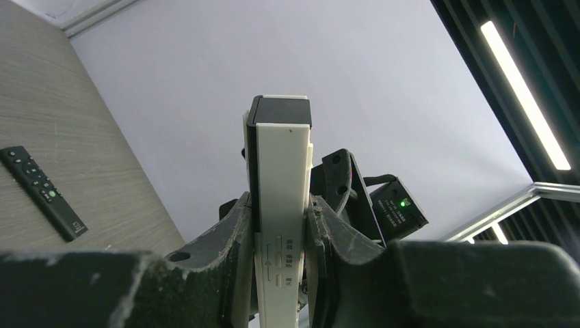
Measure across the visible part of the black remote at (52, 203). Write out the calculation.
True span: about 14.9 cm
Edge pixels: (7, 147), (78, 235)
Span in the image = sqrt((78 - 7)^2 + (235 - 147)^2) = 113 px
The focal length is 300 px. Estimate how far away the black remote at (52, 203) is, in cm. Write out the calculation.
Depth = focal length * true span / span in the image = 300 * 14.9 / 113 = 39.6 cm
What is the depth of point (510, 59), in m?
2.055
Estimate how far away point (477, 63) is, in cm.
233.5
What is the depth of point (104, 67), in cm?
79.8
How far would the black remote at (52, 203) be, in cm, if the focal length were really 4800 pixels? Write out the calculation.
Depth = focal length * true span / span in the image = 4800 * 14.9 / 113 = 632.9 cm
